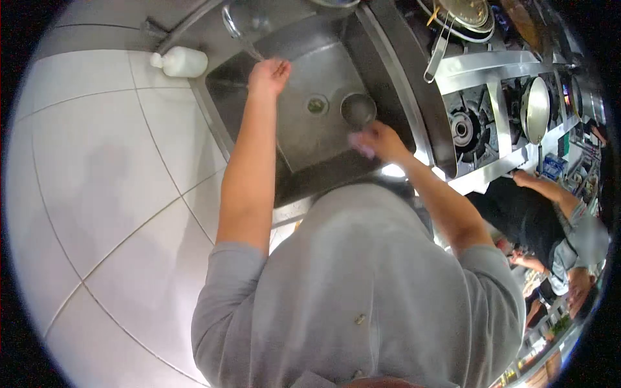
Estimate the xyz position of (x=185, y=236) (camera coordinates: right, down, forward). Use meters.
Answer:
(-0.262, 0.095, 0.350)

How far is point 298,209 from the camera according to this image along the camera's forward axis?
25.45 inches

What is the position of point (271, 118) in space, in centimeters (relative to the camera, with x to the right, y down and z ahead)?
(-8.4, -15.5, 40.0)

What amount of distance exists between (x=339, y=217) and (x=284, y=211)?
1.160 ft

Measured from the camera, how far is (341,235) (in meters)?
0.287

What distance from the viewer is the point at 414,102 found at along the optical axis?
463 mm

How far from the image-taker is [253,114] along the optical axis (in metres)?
0.377

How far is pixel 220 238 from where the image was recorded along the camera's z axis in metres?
0.303

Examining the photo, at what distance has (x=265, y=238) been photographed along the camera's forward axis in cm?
34.1

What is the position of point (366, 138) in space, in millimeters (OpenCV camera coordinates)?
(147, -140, 502)

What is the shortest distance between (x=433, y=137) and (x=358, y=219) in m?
0.397

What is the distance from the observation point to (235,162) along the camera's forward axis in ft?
1.139

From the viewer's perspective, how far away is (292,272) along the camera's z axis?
0.248 metres

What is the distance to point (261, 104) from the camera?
1.270 feet
